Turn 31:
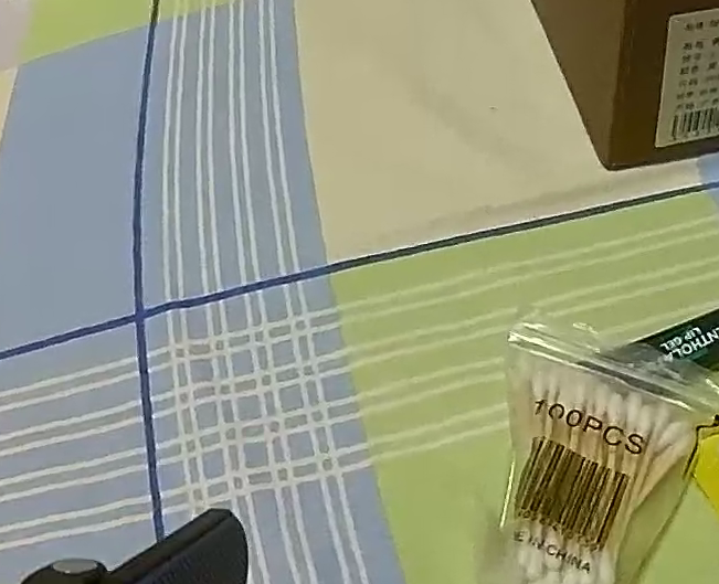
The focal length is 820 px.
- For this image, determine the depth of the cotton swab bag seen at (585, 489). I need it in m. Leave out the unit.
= 0.203
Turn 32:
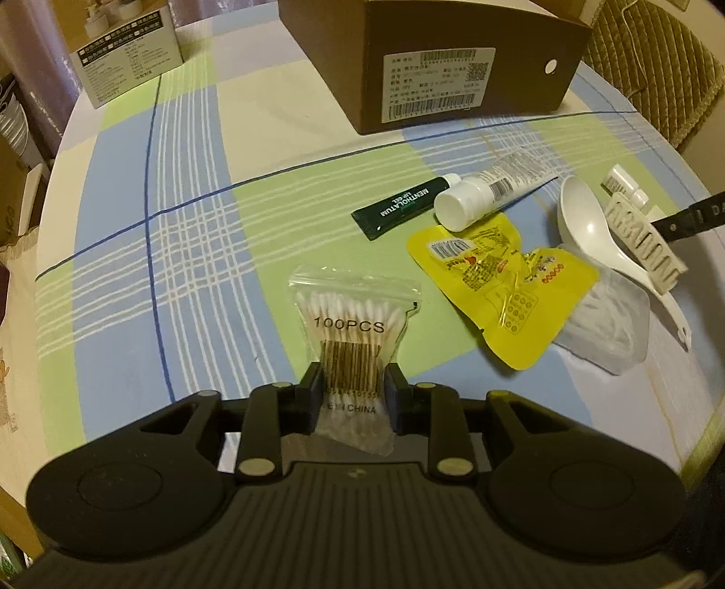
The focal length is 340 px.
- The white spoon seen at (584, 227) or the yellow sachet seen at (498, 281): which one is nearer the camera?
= yellow sachet
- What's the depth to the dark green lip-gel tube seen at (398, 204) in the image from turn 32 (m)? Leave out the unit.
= 0.211
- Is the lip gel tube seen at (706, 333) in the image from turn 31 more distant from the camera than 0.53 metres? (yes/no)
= No
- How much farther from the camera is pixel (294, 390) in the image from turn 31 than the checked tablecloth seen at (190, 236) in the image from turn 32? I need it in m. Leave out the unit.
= 0.057
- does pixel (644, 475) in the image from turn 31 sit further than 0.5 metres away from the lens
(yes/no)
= No
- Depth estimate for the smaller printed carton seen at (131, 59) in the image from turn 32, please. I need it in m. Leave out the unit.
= 0.262
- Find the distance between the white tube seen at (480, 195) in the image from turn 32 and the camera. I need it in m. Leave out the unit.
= 0.198
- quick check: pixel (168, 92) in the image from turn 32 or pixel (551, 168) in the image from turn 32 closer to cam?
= pixel (551, 168) in the image from turn 32
